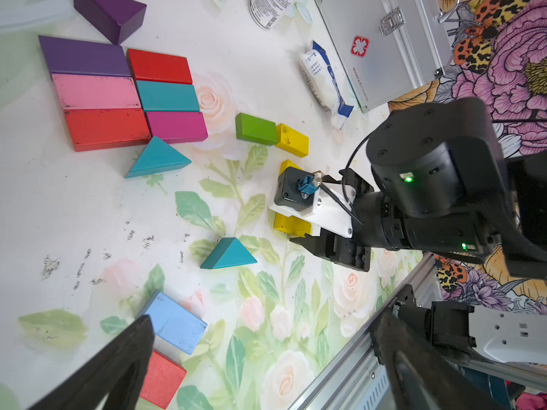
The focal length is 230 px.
Q1. Identify whichever of the spot at [450, 393] and the spot at [535, 185] lies farther from the camera. Reply in plain English.
A1. That's the spot at [535, 185].

Q2. camera to the spot at [96, 109] distance pls
Reply in plain English.
A2. It's 19.6 centimetres away.

Q3. How far does the spot at [96, 109] sit from the spot at [76, 333]? Reply in plain English.
A3. It comes to 17.4 centimetres.

Q4. Tell me if the spot at [537, 95] is nearer to the camera than 100 centimetres. Return a boolean.
A4. True

Q5. The spot at [392, 267] is how far from the camera? Reply in plain English.
A5. Its depth is about 53.5 centimetres.

Q6. please estimate depth for the spot at [76, 333]
Reply in plain English.
A6. About 18.2 centimetres.

